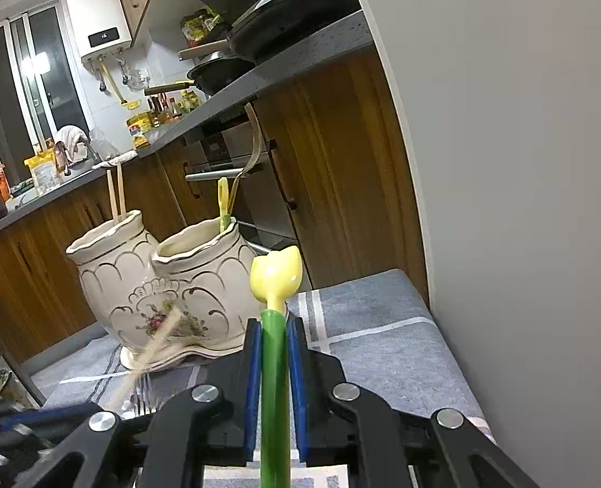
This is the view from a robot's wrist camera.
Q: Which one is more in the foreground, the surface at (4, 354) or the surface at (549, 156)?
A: surface at (549, 156)
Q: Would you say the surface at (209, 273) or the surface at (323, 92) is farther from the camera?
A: surface at (323, 92)
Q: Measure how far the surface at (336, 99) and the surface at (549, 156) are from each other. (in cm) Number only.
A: 34.6
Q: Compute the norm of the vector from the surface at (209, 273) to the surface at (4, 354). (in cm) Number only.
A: 92.4
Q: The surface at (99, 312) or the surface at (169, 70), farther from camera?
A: surface at (169, 70)
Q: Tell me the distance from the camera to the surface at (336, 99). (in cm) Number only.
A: 45.1
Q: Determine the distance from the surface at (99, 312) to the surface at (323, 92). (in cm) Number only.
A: 42.0
